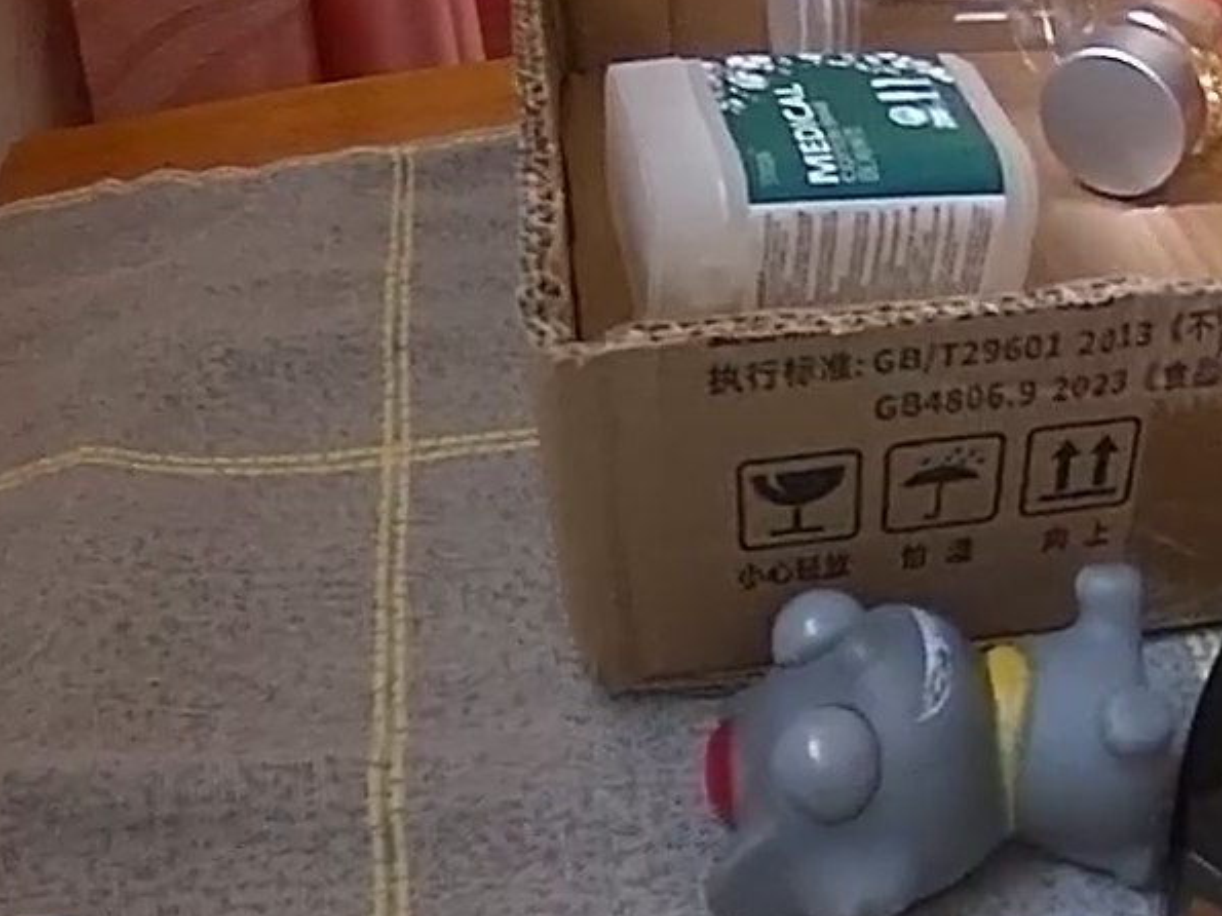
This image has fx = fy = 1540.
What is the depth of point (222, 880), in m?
0.255
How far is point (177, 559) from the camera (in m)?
0.312
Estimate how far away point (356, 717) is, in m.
0.282
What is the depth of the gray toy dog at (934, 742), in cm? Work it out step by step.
Actual size: about 4.2 cm
Endpoints: (923, 610), (948, 886)
Size in pixels = sqrt((948 - 923)^2 + (886 - 610)^2) = 277 px
Depth = focal length * actual size / size in pixels = 1540 * 4.2 / 277 = 23.4 cm
